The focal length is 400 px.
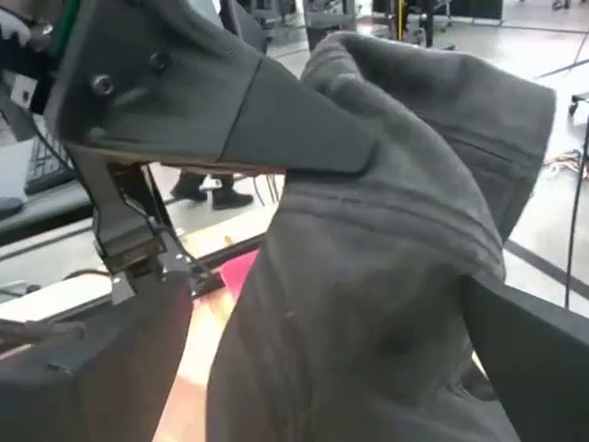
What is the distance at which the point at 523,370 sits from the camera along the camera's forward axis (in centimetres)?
8.4

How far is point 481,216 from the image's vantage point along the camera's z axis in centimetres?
10.3

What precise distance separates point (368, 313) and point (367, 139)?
44 mm

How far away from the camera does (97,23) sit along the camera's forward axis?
0.304 ft

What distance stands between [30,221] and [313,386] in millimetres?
899

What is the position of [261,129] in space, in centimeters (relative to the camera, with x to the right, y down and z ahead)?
(-0.8, -2.3, 9.9)

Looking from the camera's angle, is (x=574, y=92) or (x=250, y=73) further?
(x=574, y=92)

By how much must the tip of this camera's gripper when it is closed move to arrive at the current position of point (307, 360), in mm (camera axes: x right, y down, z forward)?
(-6, 18, -2)

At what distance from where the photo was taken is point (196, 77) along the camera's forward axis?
0.338 ft

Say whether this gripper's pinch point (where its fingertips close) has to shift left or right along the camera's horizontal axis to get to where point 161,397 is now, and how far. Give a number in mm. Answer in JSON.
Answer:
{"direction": "left", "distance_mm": 39}

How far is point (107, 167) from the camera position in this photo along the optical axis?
1.632 ft

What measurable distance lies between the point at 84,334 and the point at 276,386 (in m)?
0.059

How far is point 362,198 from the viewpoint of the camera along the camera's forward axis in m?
0.099

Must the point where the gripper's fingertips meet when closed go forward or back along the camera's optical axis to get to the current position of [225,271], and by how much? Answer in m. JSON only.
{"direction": "forward", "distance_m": 0.457}

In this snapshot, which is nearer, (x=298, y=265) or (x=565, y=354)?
(x=565, y=354)

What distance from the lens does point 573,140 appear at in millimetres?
2558

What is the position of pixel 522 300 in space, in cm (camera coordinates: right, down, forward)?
(5.1, 1.8, 8.8)

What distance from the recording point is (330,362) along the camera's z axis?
0.106m

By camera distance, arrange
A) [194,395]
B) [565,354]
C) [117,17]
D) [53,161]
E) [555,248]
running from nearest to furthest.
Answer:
[565,354], [117,17], [194,395], [53,161], [555,248]

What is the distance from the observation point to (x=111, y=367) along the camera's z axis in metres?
0.066

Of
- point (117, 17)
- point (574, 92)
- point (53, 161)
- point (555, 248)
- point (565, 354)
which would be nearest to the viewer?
point (565, 354)

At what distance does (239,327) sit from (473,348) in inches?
2.59

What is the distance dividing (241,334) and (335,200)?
1.88 inches

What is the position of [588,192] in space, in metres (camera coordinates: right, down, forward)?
(1.543, -0.151, 2.082)

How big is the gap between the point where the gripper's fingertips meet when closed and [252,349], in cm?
2.8

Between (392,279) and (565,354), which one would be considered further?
(392,279)

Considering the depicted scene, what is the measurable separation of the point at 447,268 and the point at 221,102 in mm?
70
